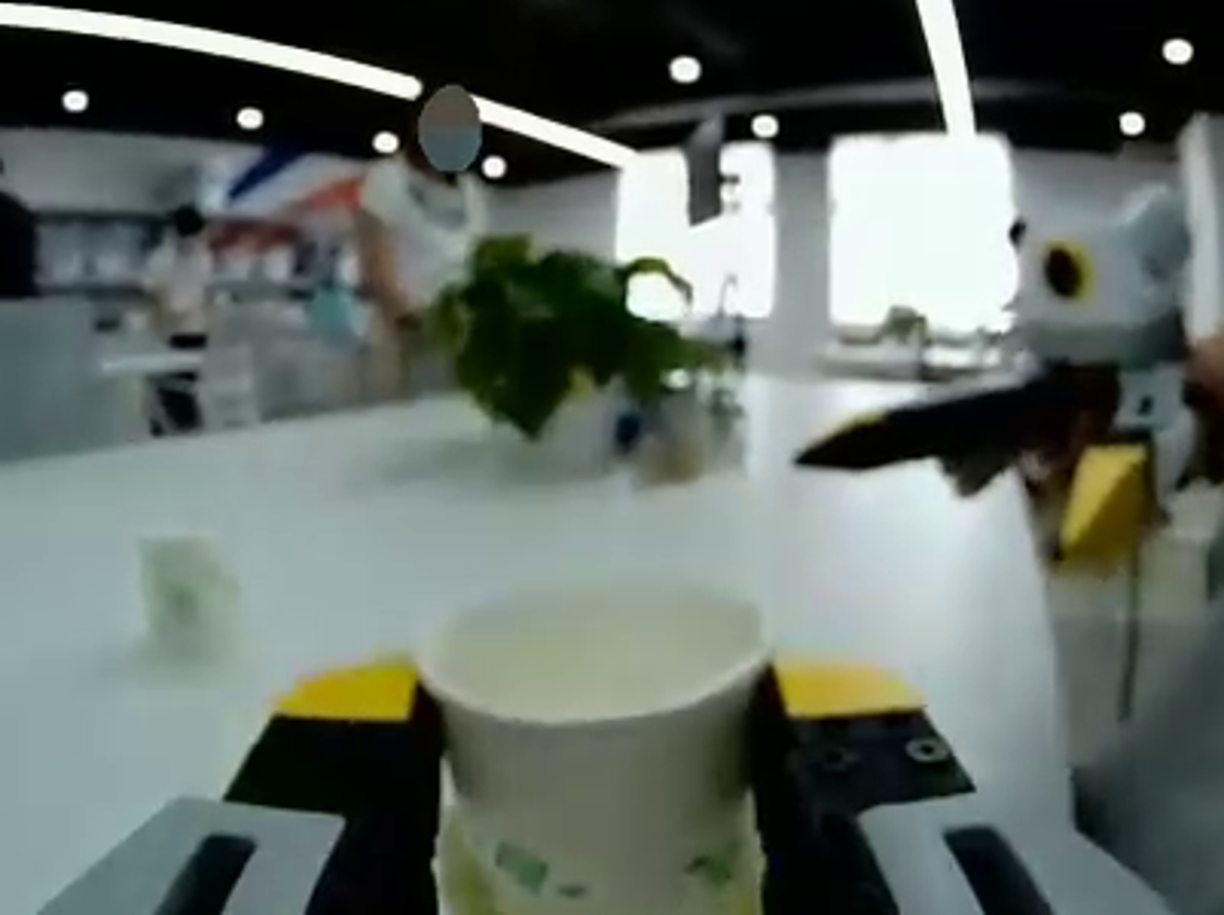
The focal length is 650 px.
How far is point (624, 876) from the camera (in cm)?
8.6
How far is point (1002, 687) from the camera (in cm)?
29.1
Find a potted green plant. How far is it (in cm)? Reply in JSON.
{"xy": [535, 327], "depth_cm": 72.1}
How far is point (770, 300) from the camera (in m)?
5.669
